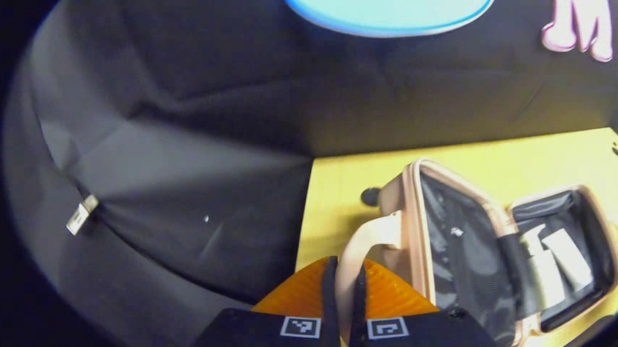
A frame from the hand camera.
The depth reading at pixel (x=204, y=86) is 12.3 inches.
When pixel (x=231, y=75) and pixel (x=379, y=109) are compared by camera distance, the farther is pixel (x=379, y=109).
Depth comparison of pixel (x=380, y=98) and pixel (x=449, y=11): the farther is pixel (x=380, y=98).
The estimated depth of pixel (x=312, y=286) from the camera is 3.8 inches.
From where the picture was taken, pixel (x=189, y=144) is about 14.5 inches away.
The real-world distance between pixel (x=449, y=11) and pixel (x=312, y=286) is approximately 12.7 inches.
